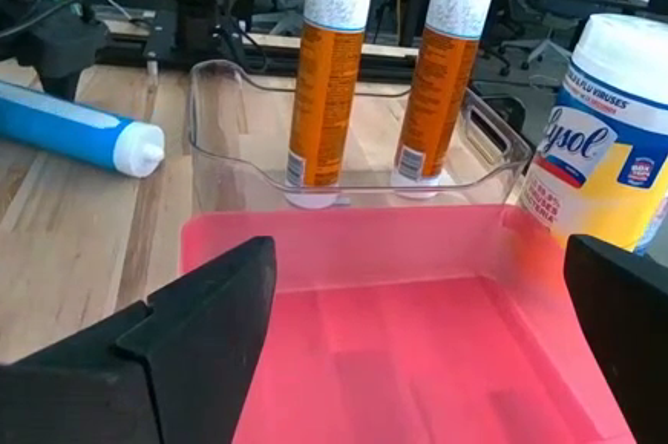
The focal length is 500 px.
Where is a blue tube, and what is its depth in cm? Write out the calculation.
Location: (117, 143)
Edges: (55, 152), (70, 104)
Span in the image = sqrt((70 - 55)**2 + (152 - 104)**2) = 50 px
Actual span ~ 4.3 cm
Depth = focal length * actual span / span in the image = 500 * 4.3 / 50 = 43.0 cm
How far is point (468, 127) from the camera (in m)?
0.639
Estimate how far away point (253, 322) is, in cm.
9.2
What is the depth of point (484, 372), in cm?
33.0
